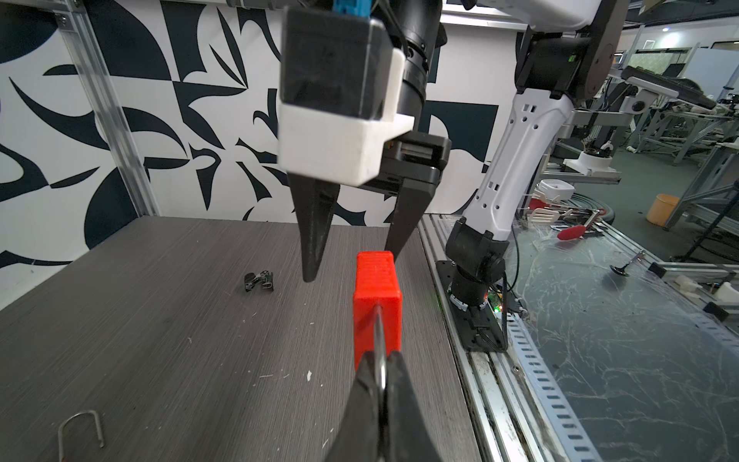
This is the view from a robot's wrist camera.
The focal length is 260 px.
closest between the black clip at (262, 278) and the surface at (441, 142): the surface at (441, 142)
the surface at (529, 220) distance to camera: 746 millimeters
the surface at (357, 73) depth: 74 millimeters
